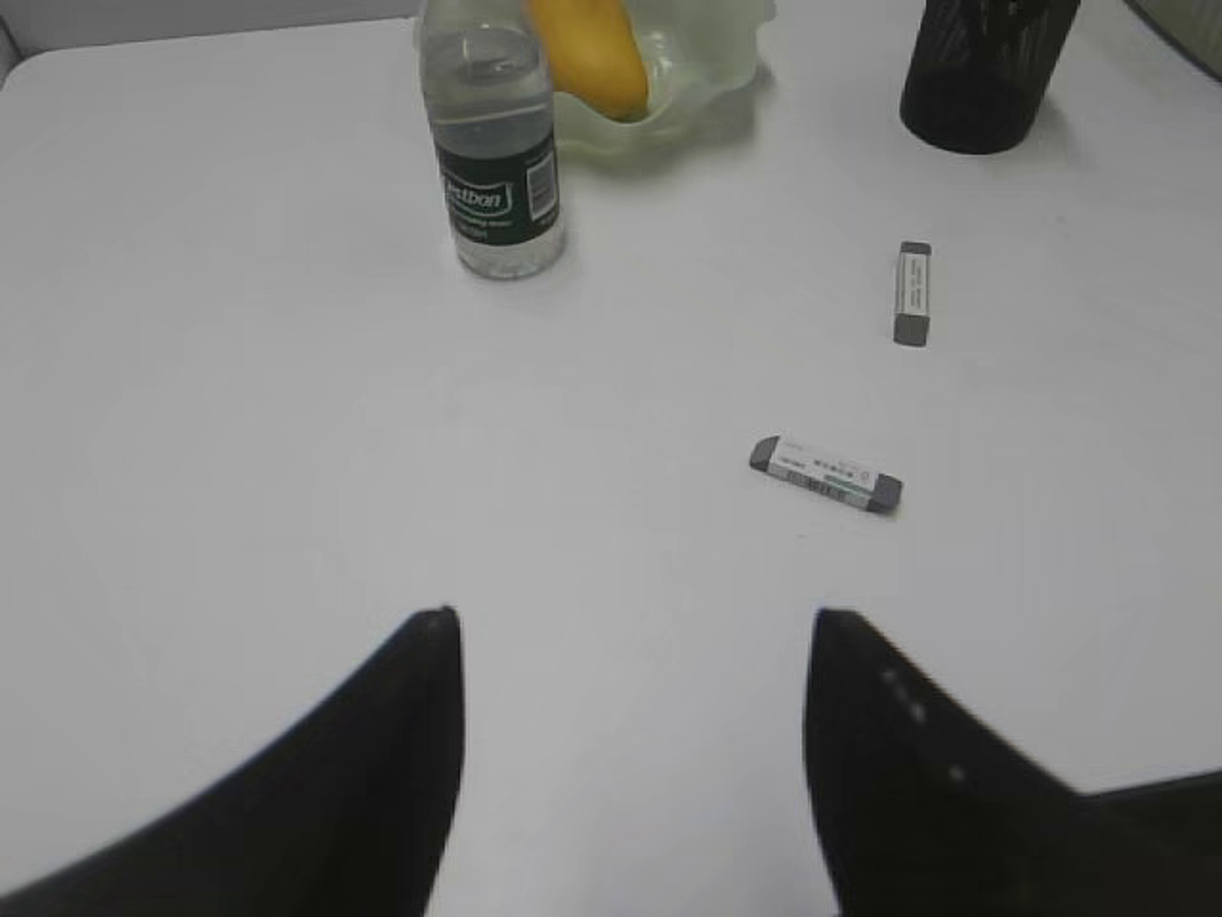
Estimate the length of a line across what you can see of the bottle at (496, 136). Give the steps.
Physical size ≈ 5.4 cm
Opposite edges: (436, 142), (552, 131)
Size in the image = √((552 − 436)² + (142 − 131)²) = 117 px
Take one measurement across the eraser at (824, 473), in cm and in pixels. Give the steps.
Physical size ≈ 6.4 cm
Opposite edges: (755, 448), (899, 501)
Size in the image = √((899 − 755)² + (501 − 448)²) = 153 px
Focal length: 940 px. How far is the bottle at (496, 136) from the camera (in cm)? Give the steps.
Depth = focal length × physical size / size in the image = 940 × 5.4 / 117 = 43.4 cm
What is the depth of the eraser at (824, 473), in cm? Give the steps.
Depth = focal length × physical size / size in the image = 940 × 6.4 / 153 = 39.3 cm
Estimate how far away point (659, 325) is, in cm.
47.0
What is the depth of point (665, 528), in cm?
39.7
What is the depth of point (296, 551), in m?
0.393
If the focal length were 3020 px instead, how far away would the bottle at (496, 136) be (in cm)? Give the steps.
Depth = focal length × physical size / size in the image = 3020 × 5.4 / 117 = 139.4 cm
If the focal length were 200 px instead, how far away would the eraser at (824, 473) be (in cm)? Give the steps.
Depth = focal length × physical size / size in the image = 200 × 6.4 / 153 = 8.4 cm
